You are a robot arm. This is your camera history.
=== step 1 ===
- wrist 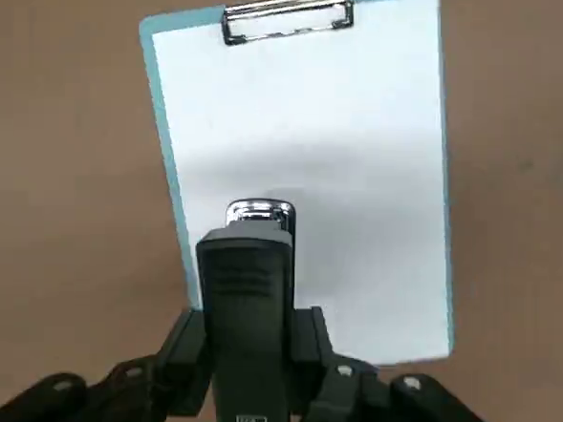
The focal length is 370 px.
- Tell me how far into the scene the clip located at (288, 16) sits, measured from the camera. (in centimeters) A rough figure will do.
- About 27 cm
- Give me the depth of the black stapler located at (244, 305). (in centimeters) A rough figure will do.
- About 12 cm
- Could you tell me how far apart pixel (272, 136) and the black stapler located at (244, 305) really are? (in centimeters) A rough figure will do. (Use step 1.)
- About 19 cm
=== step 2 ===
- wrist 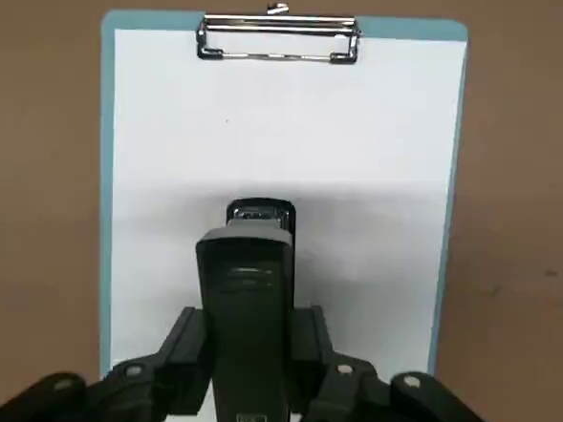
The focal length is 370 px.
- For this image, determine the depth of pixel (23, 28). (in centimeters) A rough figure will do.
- About 23 cm
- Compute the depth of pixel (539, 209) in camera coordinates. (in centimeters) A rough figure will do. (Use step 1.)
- About 30 cm
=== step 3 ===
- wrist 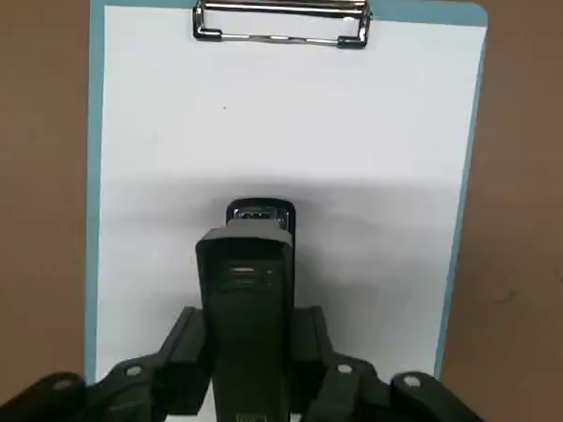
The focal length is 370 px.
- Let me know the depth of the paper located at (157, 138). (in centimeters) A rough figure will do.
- About 21 cm
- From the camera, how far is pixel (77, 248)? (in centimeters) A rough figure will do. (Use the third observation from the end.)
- About 31 cm
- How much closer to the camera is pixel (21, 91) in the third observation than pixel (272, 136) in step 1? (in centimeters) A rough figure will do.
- 7 cm
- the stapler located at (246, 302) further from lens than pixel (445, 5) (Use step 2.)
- No
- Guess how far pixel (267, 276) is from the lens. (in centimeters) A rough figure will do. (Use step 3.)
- About 12 cm
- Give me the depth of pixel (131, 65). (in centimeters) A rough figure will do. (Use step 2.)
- About 23 cm
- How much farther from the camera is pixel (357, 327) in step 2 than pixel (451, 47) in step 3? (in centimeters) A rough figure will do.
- 4 cm
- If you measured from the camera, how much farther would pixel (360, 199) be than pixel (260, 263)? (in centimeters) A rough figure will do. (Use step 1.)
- About 18 cm
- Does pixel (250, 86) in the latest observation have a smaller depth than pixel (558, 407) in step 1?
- Yes
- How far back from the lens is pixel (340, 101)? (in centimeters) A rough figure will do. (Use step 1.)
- About 28 cm
